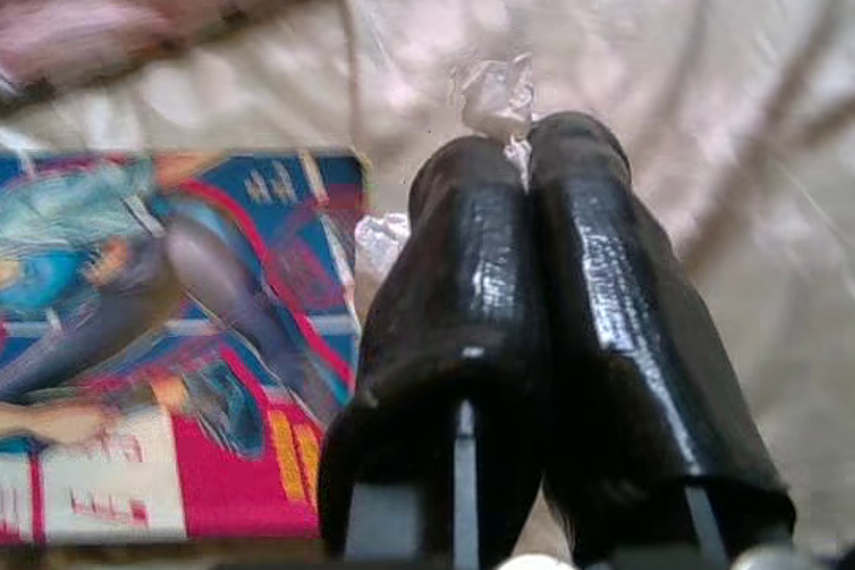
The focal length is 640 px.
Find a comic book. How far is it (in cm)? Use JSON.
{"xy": [181, 330], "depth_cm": 22.2}
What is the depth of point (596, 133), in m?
0.097
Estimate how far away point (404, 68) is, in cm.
29.5
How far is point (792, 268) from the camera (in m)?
0.274
